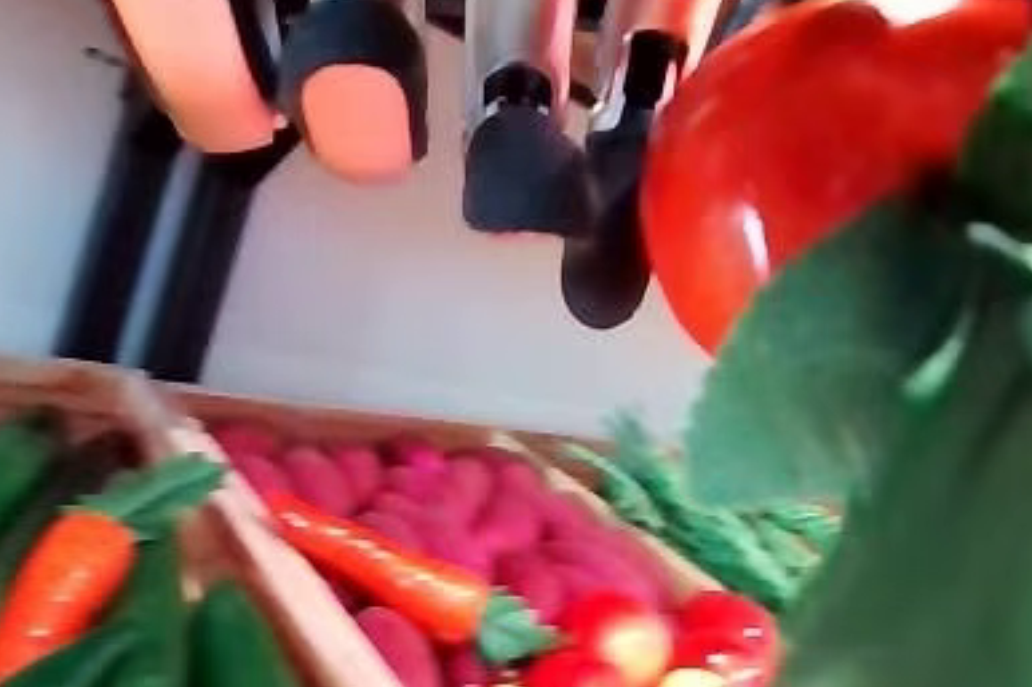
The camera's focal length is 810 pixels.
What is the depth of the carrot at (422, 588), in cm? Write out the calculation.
Physical size ≈ 18.3 cm
Opposite edges: (268, 499), (534, 653)
Size in the image = √((534 - 268)² + (653 - 499)²) = 307 px
Distance from the camera = focal length × physical size / size in the image = 810 × 18.3 / 307 = 48.3 cm
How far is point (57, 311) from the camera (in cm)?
70.3
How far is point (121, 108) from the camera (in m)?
0.705
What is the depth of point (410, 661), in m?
0.415
